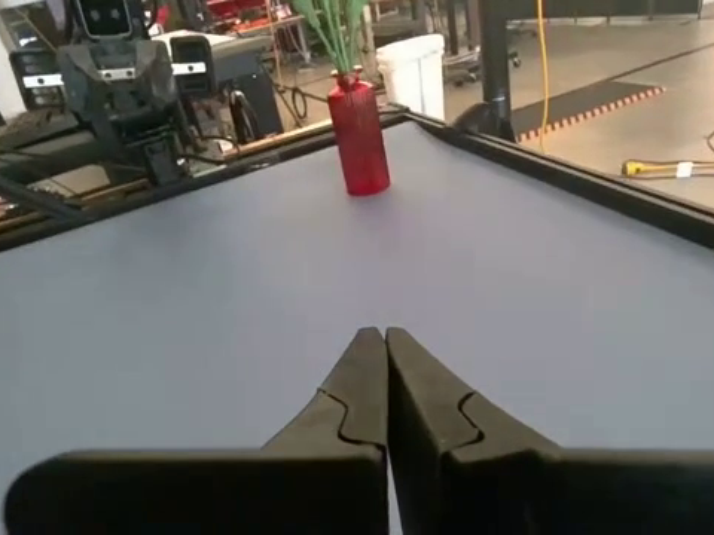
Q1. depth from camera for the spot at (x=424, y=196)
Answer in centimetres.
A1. 52.7

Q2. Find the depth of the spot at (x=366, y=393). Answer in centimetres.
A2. 7.3

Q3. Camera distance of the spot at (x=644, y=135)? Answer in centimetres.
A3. 286.5

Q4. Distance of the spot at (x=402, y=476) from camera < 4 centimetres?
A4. no

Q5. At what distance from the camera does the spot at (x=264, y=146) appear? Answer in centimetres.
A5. 76.2

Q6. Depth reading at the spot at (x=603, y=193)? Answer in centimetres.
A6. 43.9

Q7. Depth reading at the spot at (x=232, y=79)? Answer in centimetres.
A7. 109.4

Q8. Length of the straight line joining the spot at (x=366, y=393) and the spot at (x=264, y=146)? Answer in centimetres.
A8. 73.7

